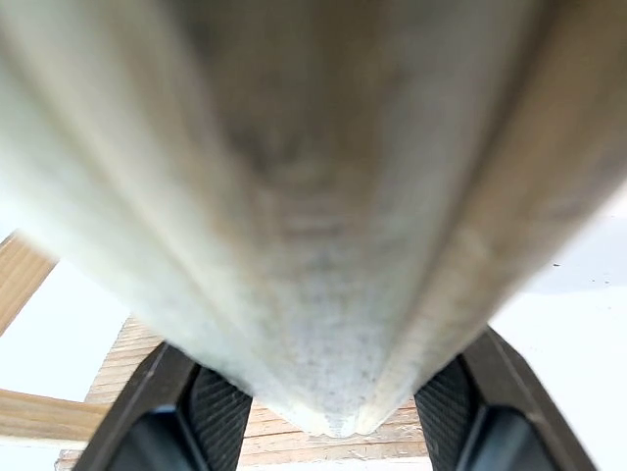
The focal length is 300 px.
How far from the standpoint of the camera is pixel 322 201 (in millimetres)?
40

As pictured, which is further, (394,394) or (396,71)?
(394,394)

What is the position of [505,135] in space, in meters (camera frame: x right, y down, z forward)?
(0.023, -0.015, 0.038)

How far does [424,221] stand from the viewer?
0.138 ft

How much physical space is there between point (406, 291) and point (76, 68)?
0.052 metres

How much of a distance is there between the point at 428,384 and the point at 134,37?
0.081 meters

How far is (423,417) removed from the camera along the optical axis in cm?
7.8

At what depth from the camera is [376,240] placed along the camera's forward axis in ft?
0.142

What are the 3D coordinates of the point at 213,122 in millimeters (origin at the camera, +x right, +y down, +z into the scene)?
(-13, -16, 36)

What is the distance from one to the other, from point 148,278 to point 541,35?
0.207 ft

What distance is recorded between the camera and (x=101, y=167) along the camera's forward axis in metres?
0.039

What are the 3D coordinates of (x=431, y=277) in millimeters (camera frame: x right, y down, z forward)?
(18, 4, 48)

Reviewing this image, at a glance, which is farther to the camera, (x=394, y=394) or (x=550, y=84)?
(x=394, y=394)

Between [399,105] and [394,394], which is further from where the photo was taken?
[394,394]

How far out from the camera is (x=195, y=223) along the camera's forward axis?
42 mm

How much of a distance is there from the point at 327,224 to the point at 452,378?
0.143 feet

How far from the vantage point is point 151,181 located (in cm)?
4.0

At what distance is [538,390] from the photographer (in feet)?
0.174

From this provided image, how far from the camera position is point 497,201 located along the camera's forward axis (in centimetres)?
4.2
